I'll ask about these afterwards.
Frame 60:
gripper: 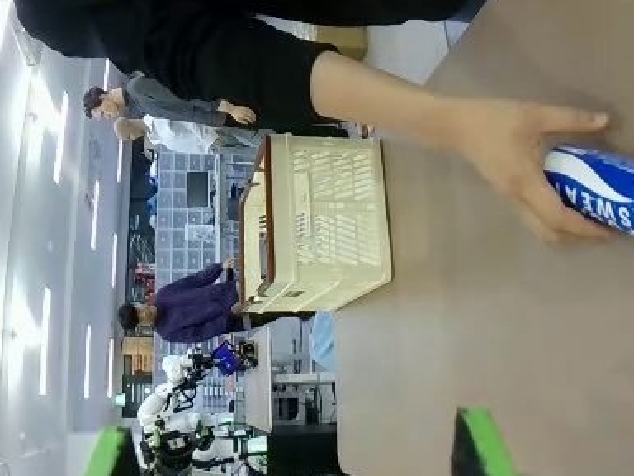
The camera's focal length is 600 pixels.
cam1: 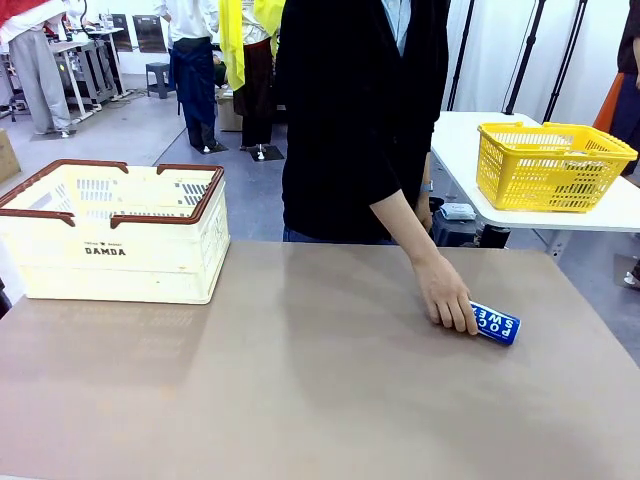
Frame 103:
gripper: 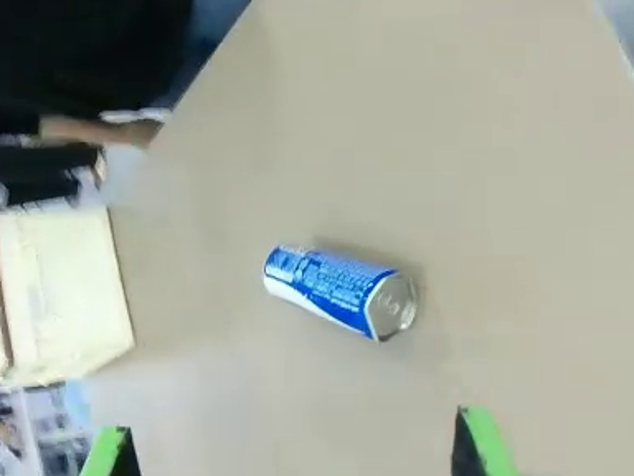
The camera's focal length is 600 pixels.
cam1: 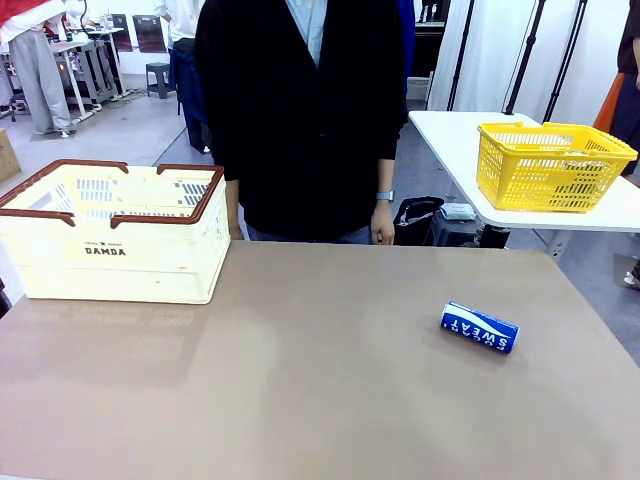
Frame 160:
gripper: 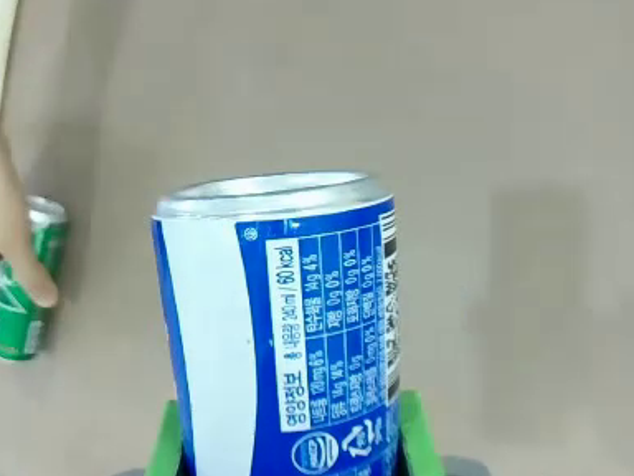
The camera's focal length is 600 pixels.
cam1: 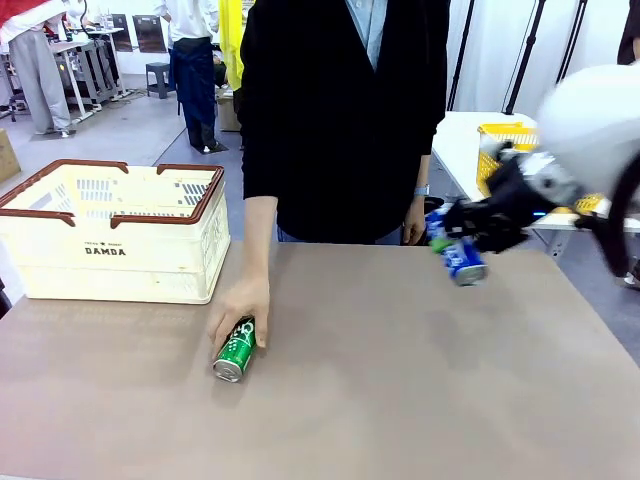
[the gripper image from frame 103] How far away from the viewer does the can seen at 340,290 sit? Its depth is about 41.3 centimeters.
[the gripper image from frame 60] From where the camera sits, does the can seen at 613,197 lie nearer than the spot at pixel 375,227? Yep.
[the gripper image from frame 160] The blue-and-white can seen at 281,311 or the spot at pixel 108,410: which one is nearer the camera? It's the blue-and-white can seen at 281,311.
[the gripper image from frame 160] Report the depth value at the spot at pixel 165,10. About 41.4 centimeters.
